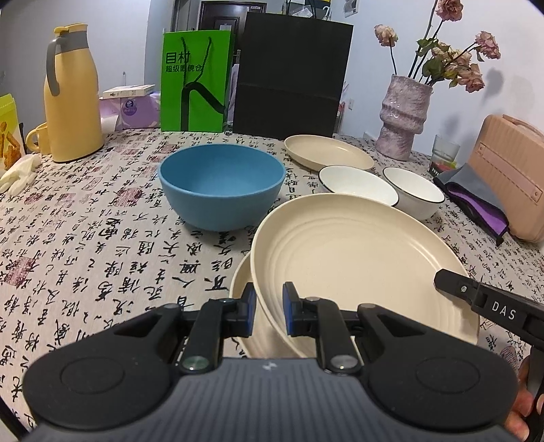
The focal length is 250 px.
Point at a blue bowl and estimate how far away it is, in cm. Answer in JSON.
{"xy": [221, 187], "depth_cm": 36.3}
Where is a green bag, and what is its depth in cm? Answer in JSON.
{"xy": [197, 58], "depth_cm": 52.3}
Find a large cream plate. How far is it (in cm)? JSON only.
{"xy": [316, 152], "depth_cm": 58.8}
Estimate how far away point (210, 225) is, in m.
0.28
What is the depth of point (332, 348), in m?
0.07
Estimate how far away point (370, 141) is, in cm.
76.9
